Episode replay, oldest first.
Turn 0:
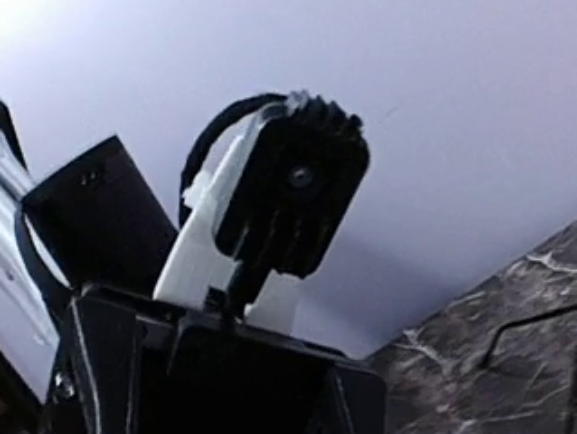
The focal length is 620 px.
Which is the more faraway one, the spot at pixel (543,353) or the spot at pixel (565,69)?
The spot at pixel (565,69).
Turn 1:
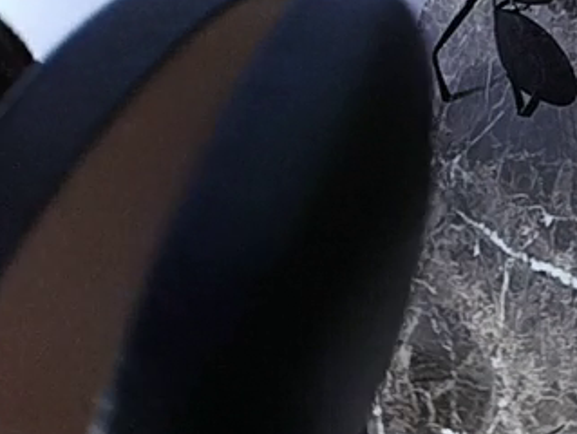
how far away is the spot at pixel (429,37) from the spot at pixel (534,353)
0.372 m.
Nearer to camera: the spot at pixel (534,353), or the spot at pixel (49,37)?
The spot at pixel (534,353).
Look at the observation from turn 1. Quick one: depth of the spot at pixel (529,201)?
0.331 m.
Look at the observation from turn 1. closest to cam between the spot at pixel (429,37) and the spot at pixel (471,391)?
The spot at pixel (471,391).
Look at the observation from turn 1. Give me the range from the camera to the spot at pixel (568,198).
0.294 m.
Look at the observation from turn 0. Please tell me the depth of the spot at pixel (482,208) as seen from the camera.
0.706 m.
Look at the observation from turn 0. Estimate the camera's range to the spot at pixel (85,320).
0.169 m.
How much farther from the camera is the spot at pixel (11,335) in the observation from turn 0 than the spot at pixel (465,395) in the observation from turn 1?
0.411 m.
